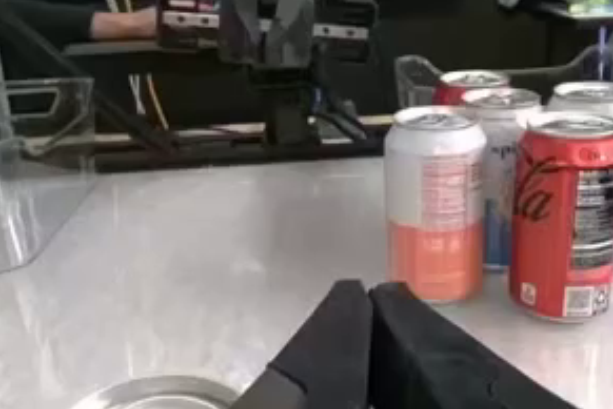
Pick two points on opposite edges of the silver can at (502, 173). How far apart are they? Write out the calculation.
Actual span ≈ 12.5 cm
Edge pixels: (502, 89), (502, 268)
Span in the image = 268 - 89 = 179 px
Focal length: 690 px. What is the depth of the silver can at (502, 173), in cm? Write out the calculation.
Depth = focal length × actual span / span in the image = 690 × 12.5 / 179 = 48.2 cm
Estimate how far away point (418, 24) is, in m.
1.450
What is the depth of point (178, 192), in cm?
68.2
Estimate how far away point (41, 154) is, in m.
0.572
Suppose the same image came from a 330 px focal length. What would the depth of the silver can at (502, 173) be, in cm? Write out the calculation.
Depth = focal length × actual span / span in the image = 330 × 12.5 / 179 = 23.0 cm
